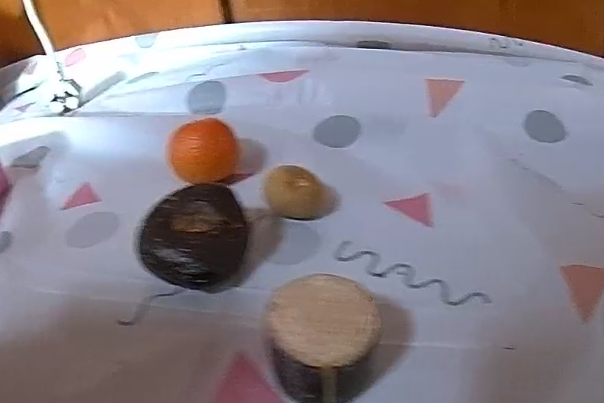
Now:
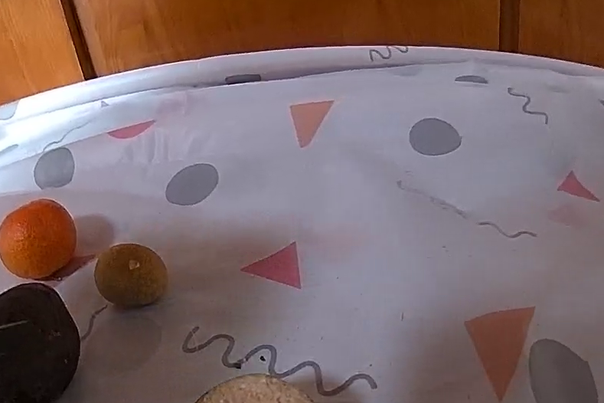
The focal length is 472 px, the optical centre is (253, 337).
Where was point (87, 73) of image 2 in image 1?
[226, 18]
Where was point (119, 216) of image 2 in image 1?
[271, 145]
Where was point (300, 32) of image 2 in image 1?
[429, 12]
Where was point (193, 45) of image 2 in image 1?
[329, 7]
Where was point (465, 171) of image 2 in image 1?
[565, 158]
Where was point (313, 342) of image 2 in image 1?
[441, 266]
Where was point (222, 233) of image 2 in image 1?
[366, 172]
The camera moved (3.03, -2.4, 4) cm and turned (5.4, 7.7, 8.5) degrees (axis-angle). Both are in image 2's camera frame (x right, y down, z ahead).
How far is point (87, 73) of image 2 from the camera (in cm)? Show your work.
Match in image 1: (226, 18)
Lens distortion: too large to triangulate
Depth by eye ≈ 38.2 cm
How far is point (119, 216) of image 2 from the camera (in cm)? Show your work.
Match in image 1: (271, 145)
Lens distortion: too large to triangulate
Depth by eye ≈ 23.8 cm
